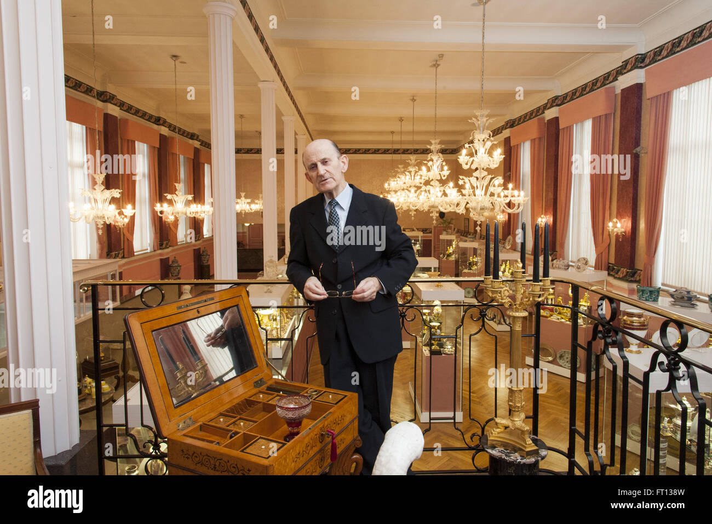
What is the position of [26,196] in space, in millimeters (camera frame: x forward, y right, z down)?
(1968, -1477, -293)

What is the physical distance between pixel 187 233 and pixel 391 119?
8.06m

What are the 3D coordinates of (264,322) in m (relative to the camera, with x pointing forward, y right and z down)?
(5.55, -1.15, 0.76)

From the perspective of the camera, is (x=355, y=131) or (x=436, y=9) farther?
(x=355, y=131)

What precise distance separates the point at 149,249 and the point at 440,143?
1273 centimetres

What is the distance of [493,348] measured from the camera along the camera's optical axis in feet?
26.6

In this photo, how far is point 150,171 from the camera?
12.0 metres

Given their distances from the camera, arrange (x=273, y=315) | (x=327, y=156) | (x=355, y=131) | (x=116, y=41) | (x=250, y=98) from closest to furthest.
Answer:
(x=327, y=156) → (x=273, y=315) → (x=116, y=41) → (x=250, y=98) → (x=355, y=131)

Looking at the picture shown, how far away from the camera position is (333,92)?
11.3m

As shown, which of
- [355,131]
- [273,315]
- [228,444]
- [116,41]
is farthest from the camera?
[355,131]

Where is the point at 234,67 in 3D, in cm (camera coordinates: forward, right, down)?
(853, -235, -377)

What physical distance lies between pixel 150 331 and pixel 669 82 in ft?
25.2

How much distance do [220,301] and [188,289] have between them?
601cm

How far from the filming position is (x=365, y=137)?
17594mm

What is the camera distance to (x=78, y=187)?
889 centimetres

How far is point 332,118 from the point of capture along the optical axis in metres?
14.5

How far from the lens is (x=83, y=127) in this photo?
8.88 metres

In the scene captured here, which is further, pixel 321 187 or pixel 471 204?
pixel 471 204

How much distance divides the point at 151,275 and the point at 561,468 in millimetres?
10799

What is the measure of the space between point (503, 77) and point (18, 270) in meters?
10.2

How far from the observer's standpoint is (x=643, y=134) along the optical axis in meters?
7.19

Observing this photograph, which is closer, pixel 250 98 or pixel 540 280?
pixel 540 280

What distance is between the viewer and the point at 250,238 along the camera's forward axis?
1995cm
